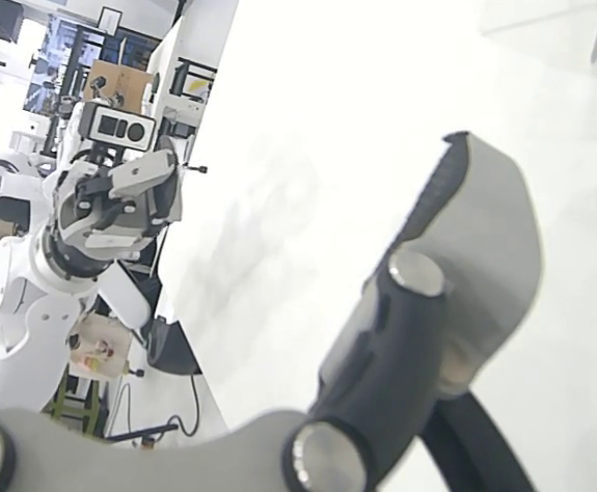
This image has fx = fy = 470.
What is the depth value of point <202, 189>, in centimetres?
63.1
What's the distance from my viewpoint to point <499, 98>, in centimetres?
21.2
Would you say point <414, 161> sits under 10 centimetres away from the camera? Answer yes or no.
No
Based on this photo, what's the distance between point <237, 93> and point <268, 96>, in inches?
4.6
